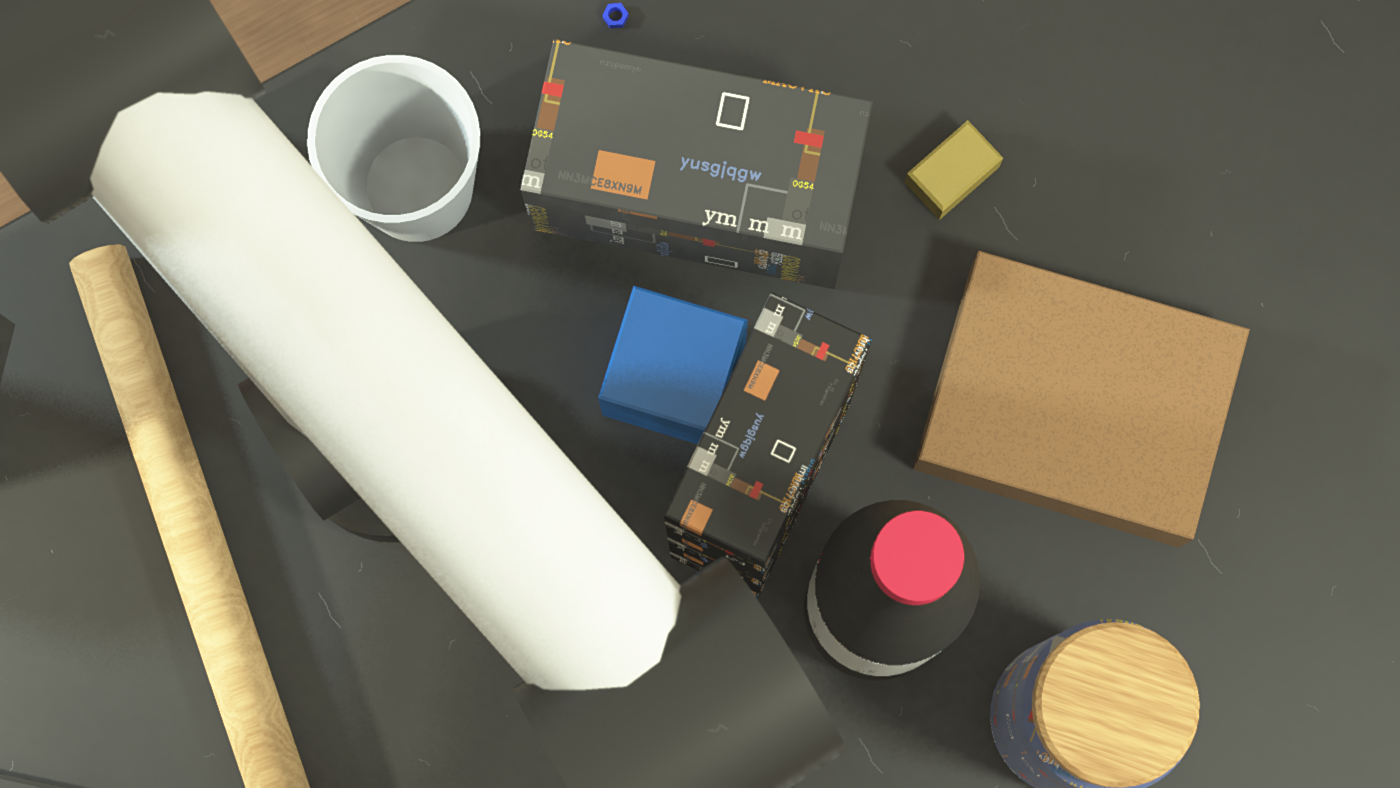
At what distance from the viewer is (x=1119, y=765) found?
3.046 feet

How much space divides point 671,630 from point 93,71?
8.08 inches

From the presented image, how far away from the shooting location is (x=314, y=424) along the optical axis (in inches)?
26.12

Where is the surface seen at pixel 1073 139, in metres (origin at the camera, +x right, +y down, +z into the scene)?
(0.162, -0.111, 1.108)

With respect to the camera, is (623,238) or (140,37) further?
(623,238)

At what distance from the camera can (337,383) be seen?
0.655 meters

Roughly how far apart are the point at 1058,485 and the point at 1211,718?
12.0cm

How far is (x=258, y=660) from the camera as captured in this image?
3.458 feet

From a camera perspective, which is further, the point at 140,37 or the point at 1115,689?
the point at 1115,689

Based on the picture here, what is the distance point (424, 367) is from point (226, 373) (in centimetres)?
45.4

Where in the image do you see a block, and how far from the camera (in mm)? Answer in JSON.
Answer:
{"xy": [953, 170], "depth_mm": 1087}

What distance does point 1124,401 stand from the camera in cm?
105.5

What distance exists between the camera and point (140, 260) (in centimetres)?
110.2

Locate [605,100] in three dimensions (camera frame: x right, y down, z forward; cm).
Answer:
(-3.8, -11.9, 103.6)

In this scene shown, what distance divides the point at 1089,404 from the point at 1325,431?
0.111 m

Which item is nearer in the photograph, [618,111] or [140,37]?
[140,37]

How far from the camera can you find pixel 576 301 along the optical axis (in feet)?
3.602

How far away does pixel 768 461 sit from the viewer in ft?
3.033

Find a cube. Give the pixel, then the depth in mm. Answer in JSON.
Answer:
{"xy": [670, 364], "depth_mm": 1043}
